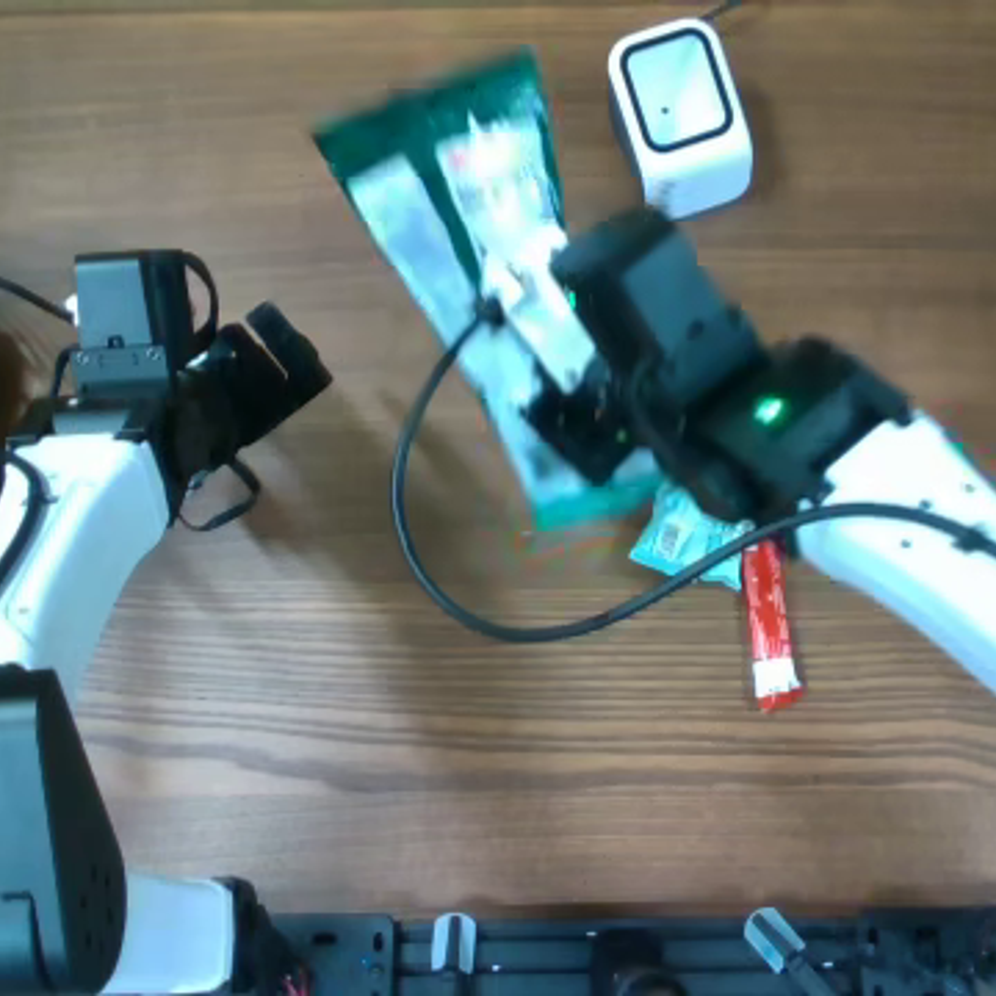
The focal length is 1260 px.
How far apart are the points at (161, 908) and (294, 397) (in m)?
0.324
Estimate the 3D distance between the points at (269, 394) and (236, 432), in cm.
3.3
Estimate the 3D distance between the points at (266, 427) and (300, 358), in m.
0.050
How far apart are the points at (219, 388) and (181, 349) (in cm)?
6.6
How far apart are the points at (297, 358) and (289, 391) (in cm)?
2.7
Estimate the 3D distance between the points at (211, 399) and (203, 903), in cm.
28.1
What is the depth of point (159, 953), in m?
0.595
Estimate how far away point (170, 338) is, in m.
0.689
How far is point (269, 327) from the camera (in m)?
0.810
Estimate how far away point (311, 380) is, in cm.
80.8
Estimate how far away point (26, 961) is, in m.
0.439
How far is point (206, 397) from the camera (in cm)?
73.2
